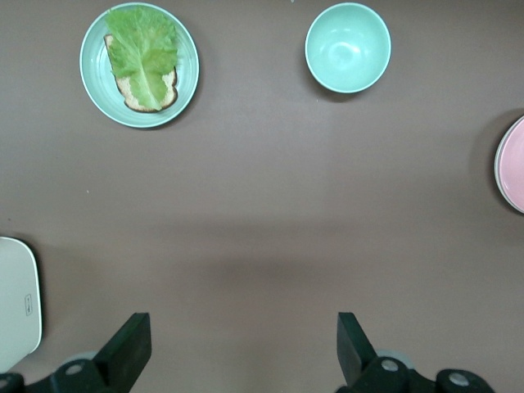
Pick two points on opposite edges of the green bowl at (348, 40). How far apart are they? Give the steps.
Actual span: about 13.6 cm
Opposite edges: (305, 47), (390, 47)
Apparent span = 390 - 305 = 85 px
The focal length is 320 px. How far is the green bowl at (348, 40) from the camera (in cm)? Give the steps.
Depth = focal length * actual span / apparent span = 320 * 13.6 / 85 = 51.2 cm
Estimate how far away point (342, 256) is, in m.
0.59
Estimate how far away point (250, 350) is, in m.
0.62
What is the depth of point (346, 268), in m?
0.59
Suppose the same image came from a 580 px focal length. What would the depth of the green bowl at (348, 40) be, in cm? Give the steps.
Depth = focal length * actual span / apparent span = 580 * 13.6 / 85 = 92.8 cm
